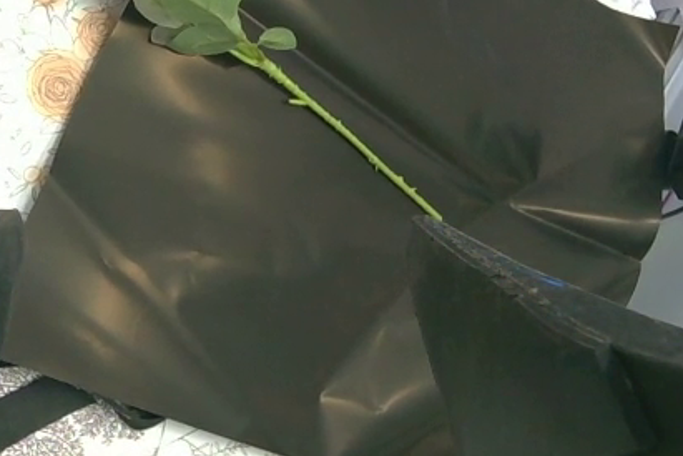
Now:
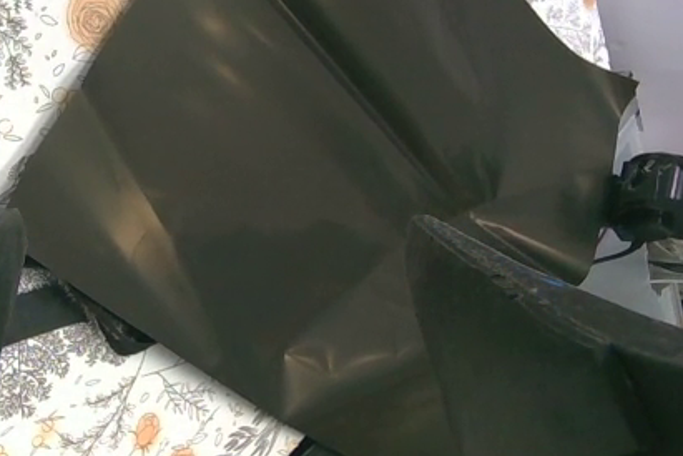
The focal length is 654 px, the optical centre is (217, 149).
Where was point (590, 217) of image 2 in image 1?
[647, 178]
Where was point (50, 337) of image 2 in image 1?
[59, 425]
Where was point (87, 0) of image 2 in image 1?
[46, 68]
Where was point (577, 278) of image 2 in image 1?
[644, 243]
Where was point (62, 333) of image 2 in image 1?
[71, 419]
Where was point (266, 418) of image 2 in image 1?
out of view
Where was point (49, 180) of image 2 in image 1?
[30, 268]
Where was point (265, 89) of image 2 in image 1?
[257, 119]
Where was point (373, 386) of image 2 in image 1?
[422, 408]
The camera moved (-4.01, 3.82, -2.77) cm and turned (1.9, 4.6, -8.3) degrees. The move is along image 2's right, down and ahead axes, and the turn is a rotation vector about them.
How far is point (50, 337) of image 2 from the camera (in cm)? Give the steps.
In image 1: (59, 425)
Lens distortion: small
Without the rotation = (59, 425) rotated by (-1.9, -4.6, 8.3) degrees = (-42, 428)
Parallax in x = -42 − 50 = -92 px
Pixels from centre = -42 − 217 = -259 px
Depth = (focal length × move right − pixels from centre × move ahead) / parallax = (654 × (-4.01) − (-259) × (-2.77)) / (-92) = (-2622.54 − 717.43) / (-92) = -3339.97 / (-92) = 36.3 cm
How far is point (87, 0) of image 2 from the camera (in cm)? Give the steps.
In image 1: (46, 68)
Lens distortion: small
Without the rotation = (46, 68) rotated by (-1.9, -4.6, 8.3) degrees = (2, 60)
Parallax in x = 2 − 87 = -85 px
Pixels from centre = 2 − 217 = -215 px
Depth = (focal length × move right − pixels from centre × move ahead) / parallax = (654 × (-4.01) − (-215) × (-2.77)) / (-85) = (-2622.54 − 595.55) / (-85) = -3218.09 / (-85) = 37.9 cm
